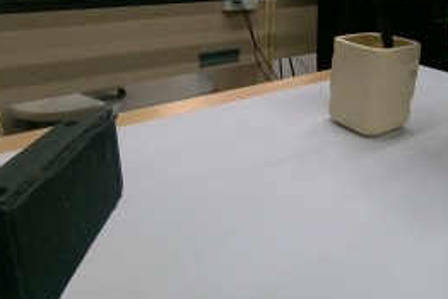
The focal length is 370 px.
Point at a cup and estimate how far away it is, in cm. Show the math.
Position in the image: (373, 77)
Opposite edges: (331, 79), (412, 89)
Size in the image = sqrt((412 - 331)**2 + (89 - 79)**2) = 82 px
True size ~ 9.5 cm
Depth = focal length * true size / size in the image = 370 * 9.5 / 82 = 42.9 cm
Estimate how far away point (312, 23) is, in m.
1.905
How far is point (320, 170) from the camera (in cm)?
37.3
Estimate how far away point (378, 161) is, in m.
0.392
